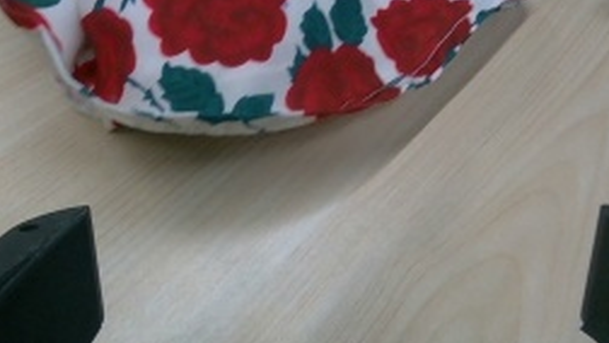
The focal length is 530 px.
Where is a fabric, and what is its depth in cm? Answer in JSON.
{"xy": [238, 13], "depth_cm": 14.2}
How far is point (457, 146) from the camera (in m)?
0.17
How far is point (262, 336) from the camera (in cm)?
12.8
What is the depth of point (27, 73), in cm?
16.5
